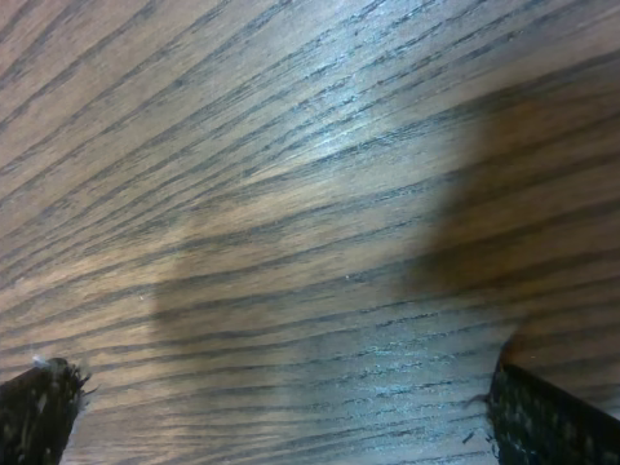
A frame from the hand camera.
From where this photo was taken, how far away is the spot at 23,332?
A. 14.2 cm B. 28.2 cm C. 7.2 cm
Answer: A
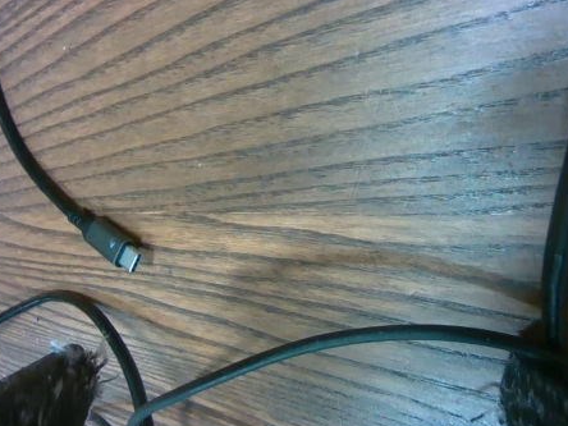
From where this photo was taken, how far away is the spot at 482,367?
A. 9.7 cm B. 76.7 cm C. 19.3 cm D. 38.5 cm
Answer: A
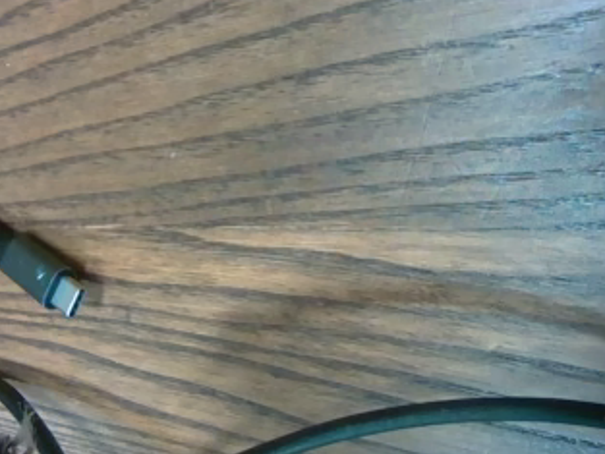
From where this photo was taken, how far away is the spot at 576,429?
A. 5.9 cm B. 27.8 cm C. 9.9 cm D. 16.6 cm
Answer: C
